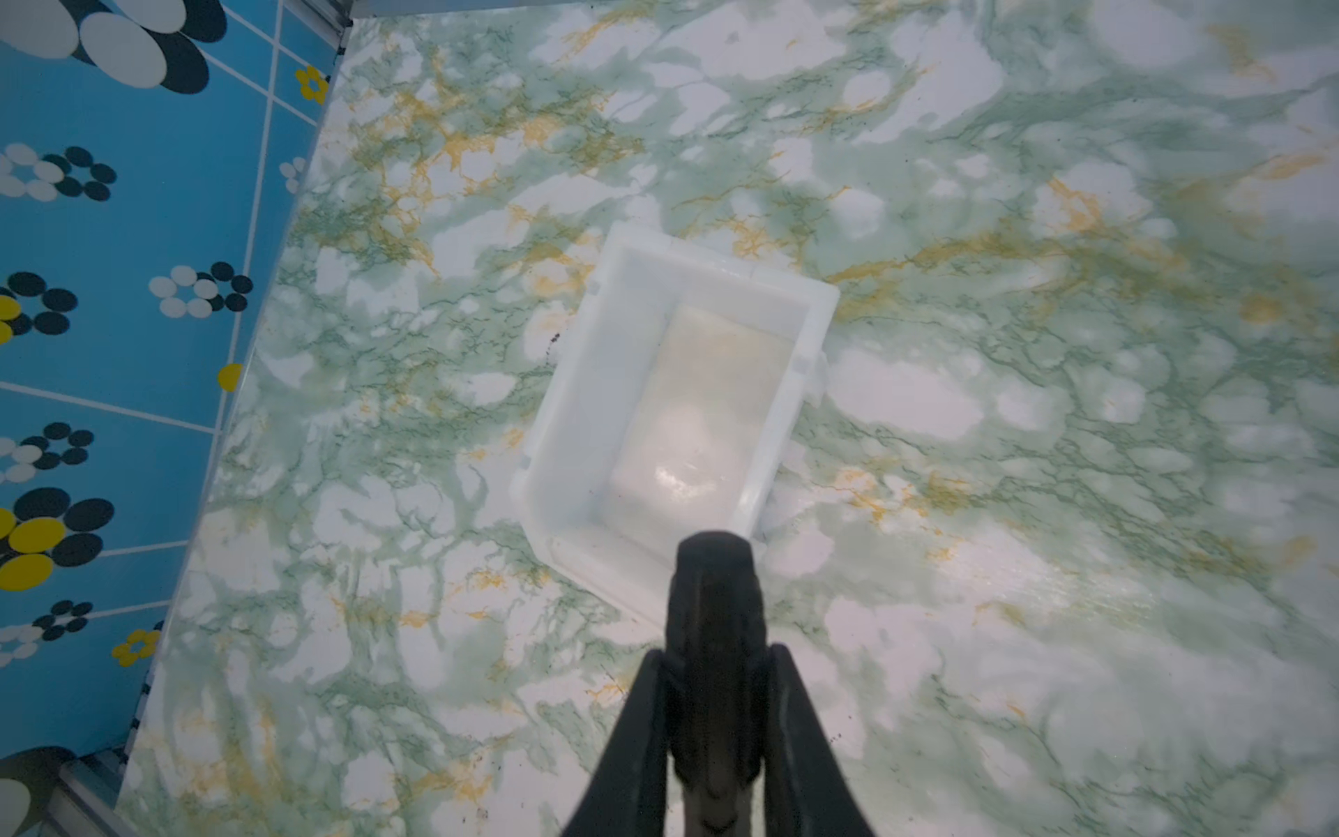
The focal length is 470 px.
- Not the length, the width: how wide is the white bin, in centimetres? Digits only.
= 11.9
